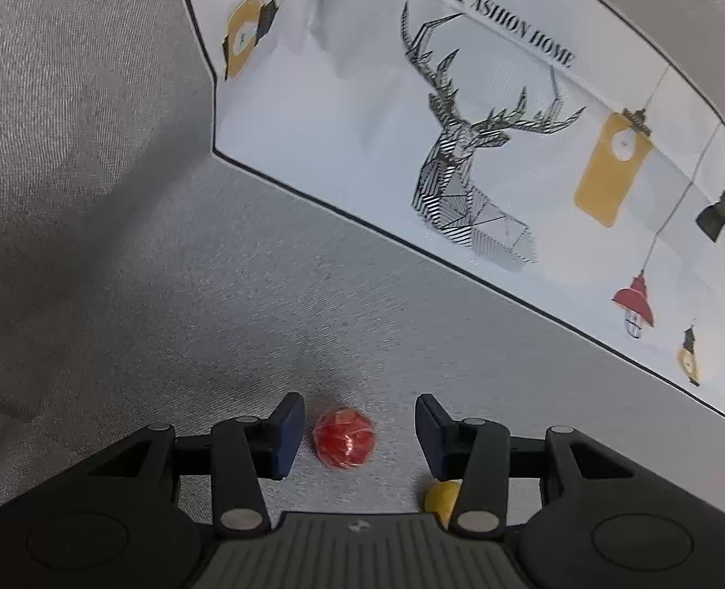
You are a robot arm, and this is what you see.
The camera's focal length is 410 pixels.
Prompt: what is distance of the grey cloth-covered tabletop @ <276, 289> to the camera
Response: 9.2 in

Prompt: What distance is the spot at <399, 103> from the camera at?
Response: 12.6 in

Prompt: Which one's further back, the spot at <482, 516> or the spot at <69, 305>?
Response: the spot at <69, 305>

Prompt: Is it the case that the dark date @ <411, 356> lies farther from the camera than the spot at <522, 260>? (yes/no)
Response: not in the image

